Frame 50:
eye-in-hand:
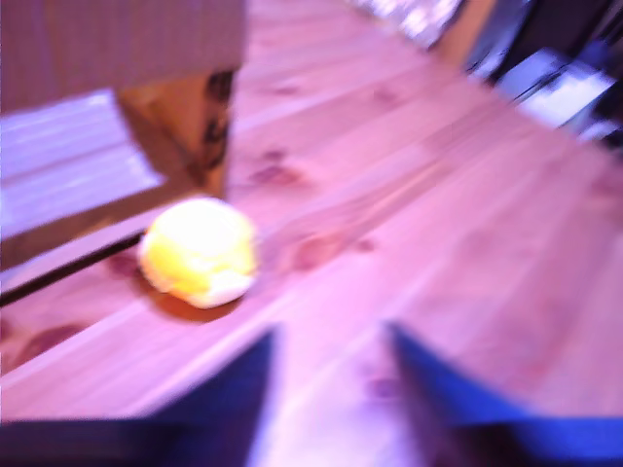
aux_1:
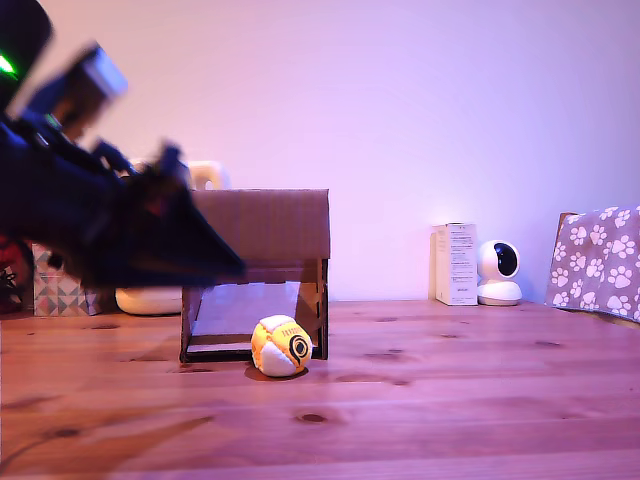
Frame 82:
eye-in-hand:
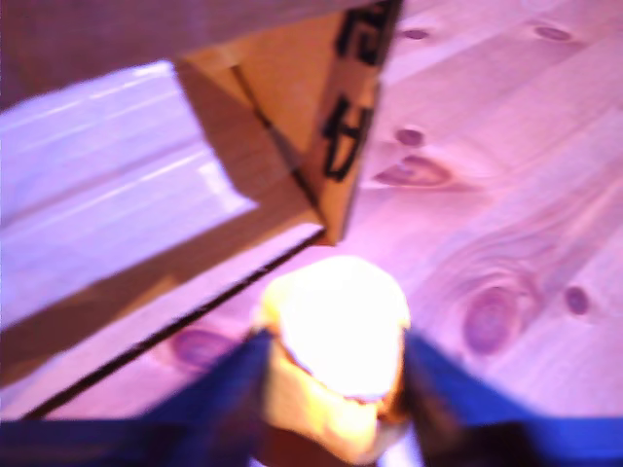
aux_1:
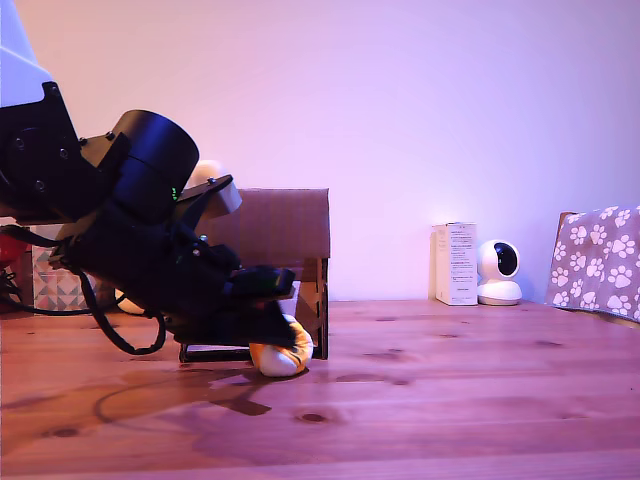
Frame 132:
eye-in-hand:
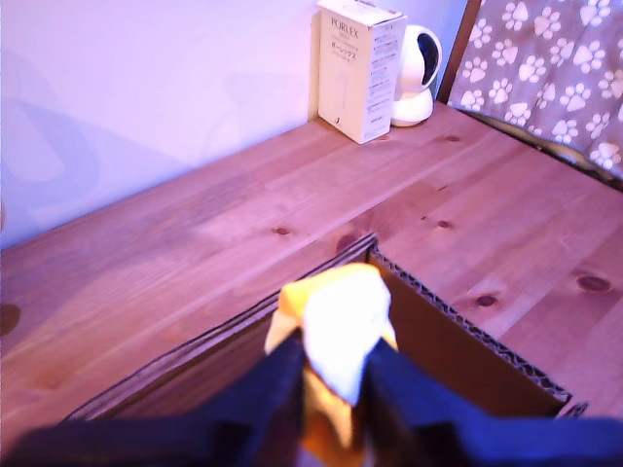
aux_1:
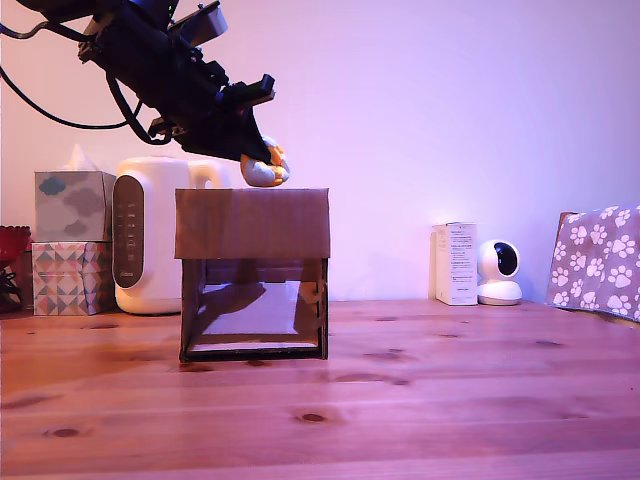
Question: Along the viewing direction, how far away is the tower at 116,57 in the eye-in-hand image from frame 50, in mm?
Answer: 181 mm

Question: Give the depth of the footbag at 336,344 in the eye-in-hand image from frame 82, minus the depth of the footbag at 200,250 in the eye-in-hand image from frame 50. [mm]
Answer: -112 mm

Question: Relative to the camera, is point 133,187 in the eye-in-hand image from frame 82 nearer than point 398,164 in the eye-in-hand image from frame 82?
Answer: yep

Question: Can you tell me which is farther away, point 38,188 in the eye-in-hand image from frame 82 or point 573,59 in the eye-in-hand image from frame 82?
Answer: point 573,59 in the eye-in-hand image from frame 82

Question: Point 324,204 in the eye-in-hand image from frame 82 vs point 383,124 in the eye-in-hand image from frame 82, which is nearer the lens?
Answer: point 324,204 in the eye-in-hand image from frame 82

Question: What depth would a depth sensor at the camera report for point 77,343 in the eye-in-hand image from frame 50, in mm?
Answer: 209 mm

